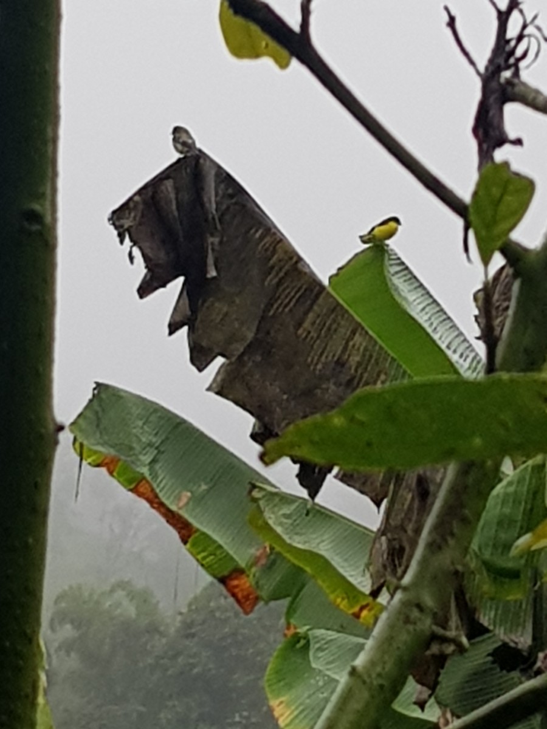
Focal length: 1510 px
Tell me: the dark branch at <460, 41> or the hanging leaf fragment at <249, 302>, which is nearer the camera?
The dark branch.
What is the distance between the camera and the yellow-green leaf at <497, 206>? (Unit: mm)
1952 mm.
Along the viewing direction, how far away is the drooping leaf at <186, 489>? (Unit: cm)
364.6 cm.
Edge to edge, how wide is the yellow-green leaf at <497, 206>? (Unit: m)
0.071 m.
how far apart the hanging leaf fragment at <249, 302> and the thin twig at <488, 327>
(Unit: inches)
50.1 in.
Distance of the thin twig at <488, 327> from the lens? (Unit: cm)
206.0 cm.
